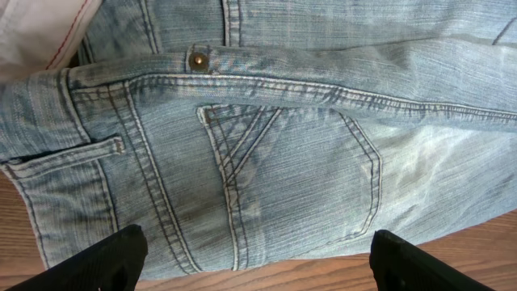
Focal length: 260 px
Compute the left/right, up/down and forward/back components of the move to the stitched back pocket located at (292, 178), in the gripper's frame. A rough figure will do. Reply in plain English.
It's 23 mm right, 30 mm down and 86 mm forward.
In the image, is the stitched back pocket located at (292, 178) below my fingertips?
No.
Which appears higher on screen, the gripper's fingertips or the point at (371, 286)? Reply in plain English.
In the photo, the gripper's fingertips appear higher than the point at (371, 286).
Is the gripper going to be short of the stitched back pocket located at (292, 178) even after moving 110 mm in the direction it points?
no
